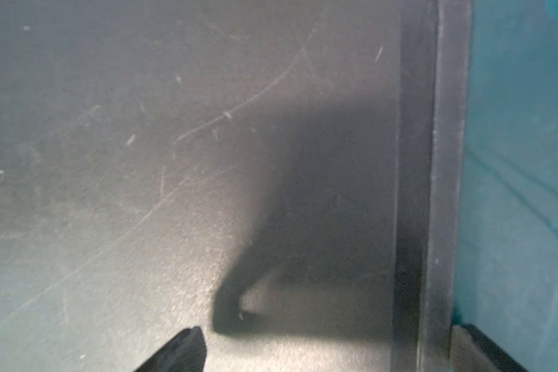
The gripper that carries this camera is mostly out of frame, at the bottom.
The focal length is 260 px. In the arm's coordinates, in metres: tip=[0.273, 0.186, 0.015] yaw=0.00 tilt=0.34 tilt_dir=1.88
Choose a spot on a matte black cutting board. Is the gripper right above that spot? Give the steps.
Matte black cutting board: pixel (147, 179)
Where the gripper would land: (320, 345)
Gap right in the picture ~ -0.064 m
Gap up in the picture ~ 0.058 m
Picture right, in the arm's axes = (cos(yaw), sin(yaw)) = (cos(0.00), sin(0.00)) = (1.000, 0.000)
Picture up, in the arm's axes = (-sin(yaw), cos(yaw)) = (0.000, 1.000)
Move = gap right * picture right + gap up * picture up = -0.064 * (1.000, 0.000) + 0.058 * (0.000, 1.000) = (-0.064, 0.058) m
Goal = tip + move = (0.273, 0.186) + (-0.064, 0.058) = (0.209, 0.244) m
Length of the move = sqrt((-0.064)**2 + 0.058**2) = 0.086 m
Lined up (within 0.02 m)? 0.086 >= 0.02, so no
